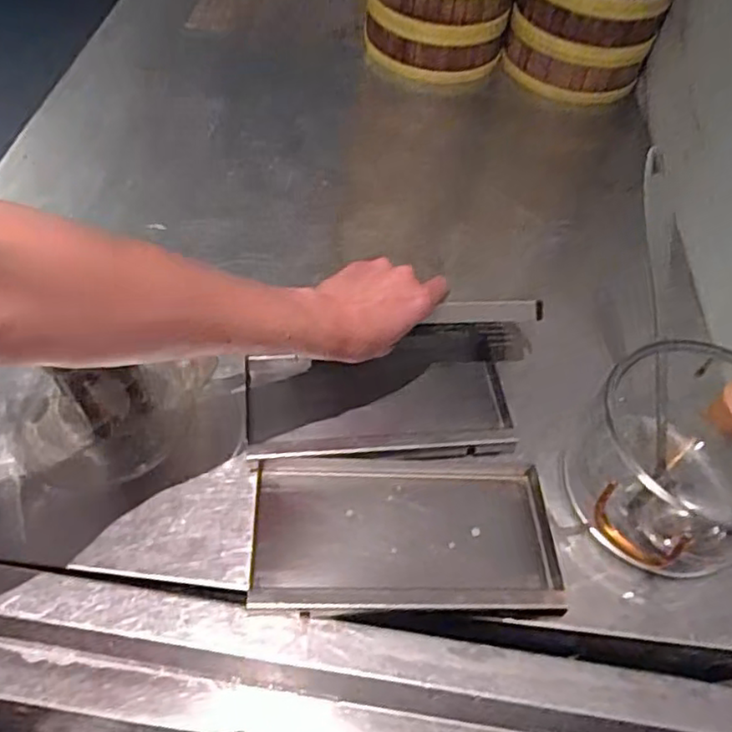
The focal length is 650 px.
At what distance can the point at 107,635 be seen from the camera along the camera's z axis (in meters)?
0.42

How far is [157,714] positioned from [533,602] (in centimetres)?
25.2

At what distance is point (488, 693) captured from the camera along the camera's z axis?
0.42 m

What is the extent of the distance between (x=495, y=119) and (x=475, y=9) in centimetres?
13.6

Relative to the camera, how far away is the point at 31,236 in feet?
0.92

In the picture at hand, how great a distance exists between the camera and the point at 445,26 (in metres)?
0.85

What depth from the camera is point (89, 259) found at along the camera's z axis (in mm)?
297

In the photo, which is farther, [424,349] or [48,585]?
[424,349]

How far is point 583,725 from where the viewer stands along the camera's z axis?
41.4 centimetres

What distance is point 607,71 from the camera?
33.93 inches

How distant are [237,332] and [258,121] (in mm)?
497

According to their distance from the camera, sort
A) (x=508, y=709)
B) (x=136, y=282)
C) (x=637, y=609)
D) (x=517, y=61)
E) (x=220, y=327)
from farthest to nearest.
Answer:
(x=517, y=61)
(x=637, y=609)
(x=508, y=709)
(x=220, y=327)
(x=136, y=282)

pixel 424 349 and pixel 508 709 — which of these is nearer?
pixel 508 709

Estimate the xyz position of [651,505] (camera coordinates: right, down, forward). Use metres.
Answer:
(0.219, 0.107, 0.502)

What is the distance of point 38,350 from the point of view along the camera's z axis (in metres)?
0.30

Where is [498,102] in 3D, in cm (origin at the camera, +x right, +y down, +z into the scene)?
(18.0, -35.9, 89.0)

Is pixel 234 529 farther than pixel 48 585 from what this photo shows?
Yes

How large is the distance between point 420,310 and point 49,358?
261 millimetres

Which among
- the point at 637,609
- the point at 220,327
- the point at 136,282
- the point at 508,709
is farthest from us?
the point at 637,609

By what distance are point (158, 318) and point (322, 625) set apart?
0.23m

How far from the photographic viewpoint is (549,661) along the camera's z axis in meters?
0.43

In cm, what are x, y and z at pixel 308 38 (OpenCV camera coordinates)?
(-9.1, -52.1, 104.1)

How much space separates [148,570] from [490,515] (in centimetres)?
25.4
